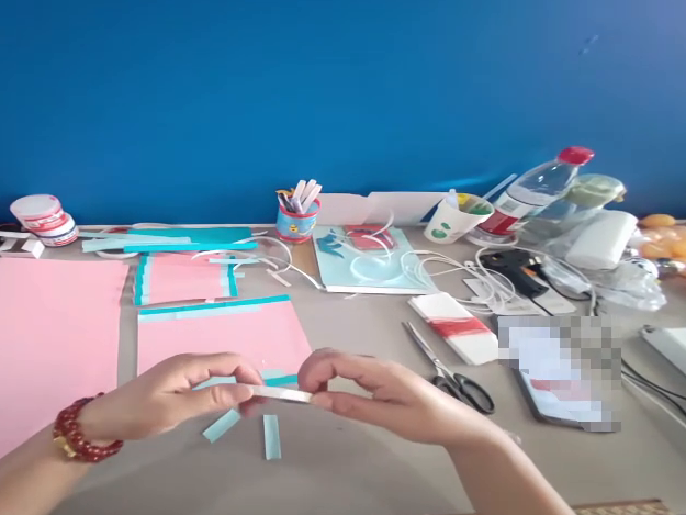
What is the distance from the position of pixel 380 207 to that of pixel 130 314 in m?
0.45

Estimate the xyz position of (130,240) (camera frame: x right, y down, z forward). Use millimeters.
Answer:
(-328, -32, 472)

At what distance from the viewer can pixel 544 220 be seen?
743 millimetres

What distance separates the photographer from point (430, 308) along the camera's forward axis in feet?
1.80

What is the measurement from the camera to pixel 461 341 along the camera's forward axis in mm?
520

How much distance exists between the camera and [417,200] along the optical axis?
630mm

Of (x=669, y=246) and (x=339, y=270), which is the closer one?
(x=339, y=270)

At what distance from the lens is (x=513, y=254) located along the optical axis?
2.199ft

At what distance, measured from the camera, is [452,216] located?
2.064ft

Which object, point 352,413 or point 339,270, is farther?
point 339,270

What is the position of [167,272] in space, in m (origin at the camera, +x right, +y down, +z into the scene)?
(-0.255, 0.032, 0.464)

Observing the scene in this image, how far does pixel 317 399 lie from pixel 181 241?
373 millimetres

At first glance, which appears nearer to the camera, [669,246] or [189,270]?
[189,270]

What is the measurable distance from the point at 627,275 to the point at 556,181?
0.697 ft

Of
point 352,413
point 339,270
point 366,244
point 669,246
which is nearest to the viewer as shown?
point 352,413

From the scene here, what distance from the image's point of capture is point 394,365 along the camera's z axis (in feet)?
1.00

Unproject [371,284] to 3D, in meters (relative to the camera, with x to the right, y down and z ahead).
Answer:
(0.036, 0.051, 0.555)

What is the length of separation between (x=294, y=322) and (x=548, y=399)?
0.975 ft

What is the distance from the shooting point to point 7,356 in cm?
32.2

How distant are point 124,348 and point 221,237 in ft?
0.88

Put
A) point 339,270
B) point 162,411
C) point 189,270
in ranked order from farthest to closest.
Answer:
1. point 339,270
2. point 189,270
3. point 162,411

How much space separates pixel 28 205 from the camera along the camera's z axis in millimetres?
375

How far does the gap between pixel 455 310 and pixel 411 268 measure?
0.10 m
